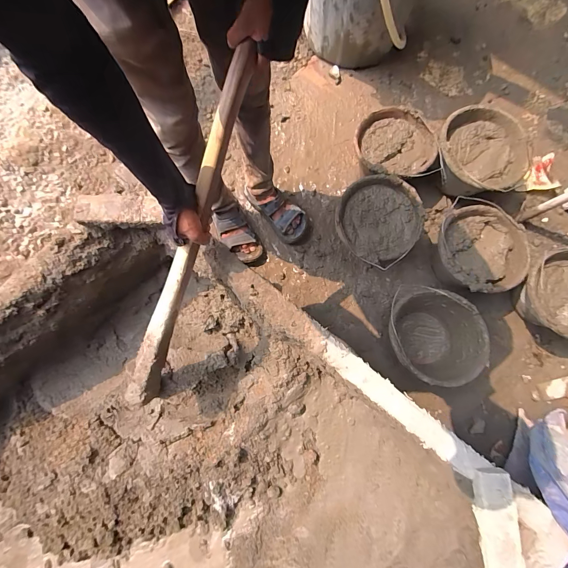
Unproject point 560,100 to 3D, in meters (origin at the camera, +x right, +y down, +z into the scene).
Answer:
(1.029, -0.685, 1.136)

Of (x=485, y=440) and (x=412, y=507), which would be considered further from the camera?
(x=485, y=440)

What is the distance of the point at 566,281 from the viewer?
874 millimetres

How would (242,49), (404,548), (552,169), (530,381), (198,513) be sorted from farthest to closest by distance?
(552,169) > (530,381) > (198,513) > (404,548) > (242,49)

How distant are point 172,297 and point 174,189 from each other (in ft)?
0.71

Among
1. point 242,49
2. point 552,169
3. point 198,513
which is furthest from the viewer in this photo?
point 552,169

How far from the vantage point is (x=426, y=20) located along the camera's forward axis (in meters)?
1.25

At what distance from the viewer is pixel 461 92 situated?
1.17 m

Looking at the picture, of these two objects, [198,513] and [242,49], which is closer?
[242,49]

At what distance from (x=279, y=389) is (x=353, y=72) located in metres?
1.19

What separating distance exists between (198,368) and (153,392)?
4.99 inches

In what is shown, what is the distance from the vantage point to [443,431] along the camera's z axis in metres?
0.59

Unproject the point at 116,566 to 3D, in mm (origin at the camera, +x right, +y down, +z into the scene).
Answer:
(-450, 757, 853)

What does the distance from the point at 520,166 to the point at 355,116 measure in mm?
563

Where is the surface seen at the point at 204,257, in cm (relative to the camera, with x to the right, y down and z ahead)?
(-17.4, -5.9, 67.6)

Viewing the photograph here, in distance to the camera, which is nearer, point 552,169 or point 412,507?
point 412,507

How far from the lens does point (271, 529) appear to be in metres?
0.86

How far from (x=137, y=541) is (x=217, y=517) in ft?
0.74

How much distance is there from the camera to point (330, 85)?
3.843ft

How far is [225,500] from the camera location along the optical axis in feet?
2.78

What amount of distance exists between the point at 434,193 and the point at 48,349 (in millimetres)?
1261

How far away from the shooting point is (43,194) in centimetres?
102.3

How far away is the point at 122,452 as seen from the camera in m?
0.81
